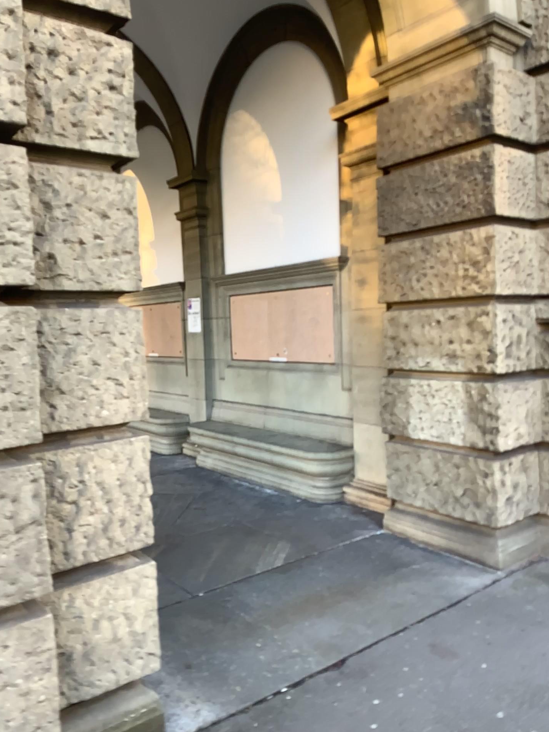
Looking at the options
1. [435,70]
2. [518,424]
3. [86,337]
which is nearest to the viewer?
[86,337]

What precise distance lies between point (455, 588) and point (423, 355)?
1.58 m

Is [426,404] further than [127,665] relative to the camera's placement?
Yes

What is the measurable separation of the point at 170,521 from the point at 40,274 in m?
3.16

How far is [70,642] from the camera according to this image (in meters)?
2.24

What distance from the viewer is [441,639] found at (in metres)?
3.14

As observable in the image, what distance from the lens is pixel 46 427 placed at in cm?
215

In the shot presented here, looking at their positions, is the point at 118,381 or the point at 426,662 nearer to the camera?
the point at 118,381

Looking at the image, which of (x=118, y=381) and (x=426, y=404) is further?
(x=426, y=404)

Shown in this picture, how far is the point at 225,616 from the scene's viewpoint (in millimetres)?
3408

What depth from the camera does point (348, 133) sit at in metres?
4.82

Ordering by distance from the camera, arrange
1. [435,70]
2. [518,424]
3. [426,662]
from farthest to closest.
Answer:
[435,70], [518,424], [426,662]

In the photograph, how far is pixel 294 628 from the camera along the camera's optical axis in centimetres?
328

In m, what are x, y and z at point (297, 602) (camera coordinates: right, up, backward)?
(0.13, -1.40, -3.57)

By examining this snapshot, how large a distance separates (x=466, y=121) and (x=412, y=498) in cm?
270

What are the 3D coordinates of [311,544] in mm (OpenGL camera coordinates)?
(270, -1306, -4405)

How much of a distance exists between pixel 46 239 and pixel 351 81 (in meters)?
3.58

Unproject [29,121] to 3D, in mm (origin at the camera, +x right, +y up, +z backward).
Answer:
(-853, 850, -2079)

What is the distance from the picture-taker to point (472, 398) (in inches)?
159

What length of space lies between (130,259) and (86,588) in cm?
125

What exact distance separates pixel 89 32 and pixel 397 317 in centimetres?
300

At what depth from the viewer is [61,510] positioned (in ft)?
7.20

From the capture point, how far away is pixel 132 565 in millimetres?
2380
